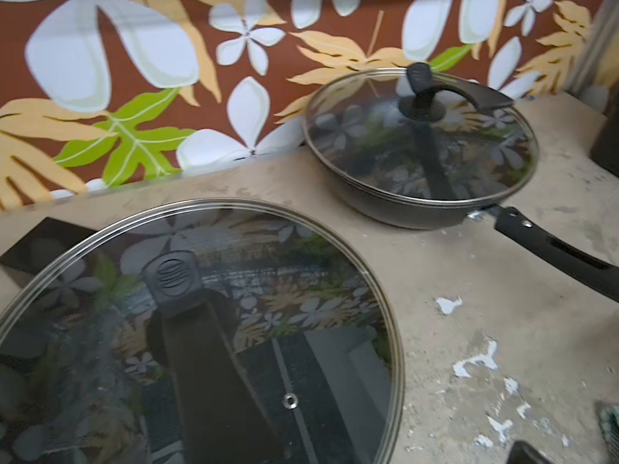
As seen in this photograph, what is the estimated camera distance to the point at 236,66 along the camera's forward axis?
534mm

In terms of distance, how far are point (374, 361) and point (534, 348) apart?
0.707ft

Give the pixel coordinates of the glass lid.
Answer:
[66, 389]

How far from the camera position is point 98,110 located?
50.7cm

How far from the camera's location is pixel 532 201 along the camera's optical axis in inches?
20.72

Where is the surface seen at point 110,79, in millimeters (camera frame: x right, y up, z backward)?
(-249, 178, -491)

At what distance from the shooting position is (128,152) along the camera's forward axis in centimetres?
55.6

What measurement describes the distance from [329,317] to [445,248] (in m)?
0.237

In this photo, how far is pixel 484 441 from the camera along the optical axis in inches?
12.03

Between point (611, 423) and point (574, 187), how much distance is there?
1.167 ft

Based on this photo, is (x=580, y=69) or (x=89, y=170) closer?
(x=89, y=170)

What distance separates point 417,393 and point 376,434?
0.123 meters

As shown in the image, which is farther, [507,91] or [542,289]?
[507,91]

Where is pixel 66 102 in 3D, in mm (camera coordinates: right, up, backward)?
(-303, 150, -488)

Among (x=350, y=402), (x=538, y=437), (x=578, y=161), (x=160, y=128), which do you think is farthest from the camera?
(x=578, y=161)

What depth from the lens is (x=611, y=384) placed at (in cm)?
33.8

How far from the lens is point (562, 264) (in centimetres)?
32.1

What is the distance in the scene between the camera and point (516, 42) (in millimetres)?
690
